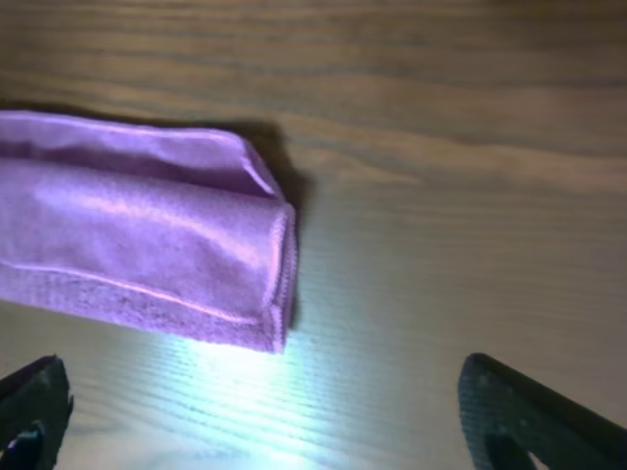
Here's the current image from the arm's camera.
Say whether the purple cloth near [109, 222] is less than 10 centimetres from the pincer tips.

No.

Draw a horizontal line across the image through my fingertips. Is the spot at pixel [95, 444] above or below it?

Below.

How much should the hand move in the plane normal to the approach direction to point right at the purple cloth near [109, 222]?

Left 9.0 centimetres / down 2.9 centimetres.

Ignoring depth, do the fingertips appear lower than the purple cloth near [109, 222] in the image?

Yes.

